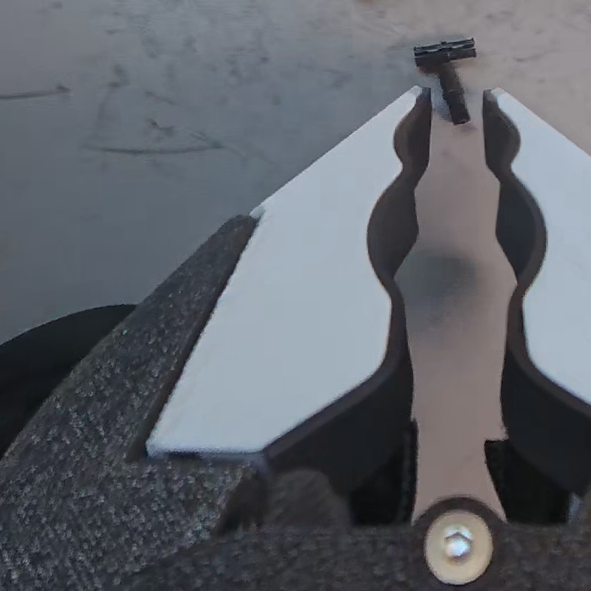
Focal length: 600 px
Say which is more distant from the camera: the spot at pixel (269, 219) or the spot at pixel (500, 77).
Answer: the spot at pixel (500, 77)
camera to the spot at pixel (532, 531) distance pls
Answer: approximately 59 mm
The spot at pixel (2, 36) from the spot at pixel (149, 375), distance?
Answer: approximately 129 mm
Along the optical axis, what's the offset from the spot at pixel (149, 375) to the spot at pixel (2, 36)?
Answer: approximately 87 mm
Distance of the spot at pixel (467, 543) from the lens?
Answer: approximately 58 mm
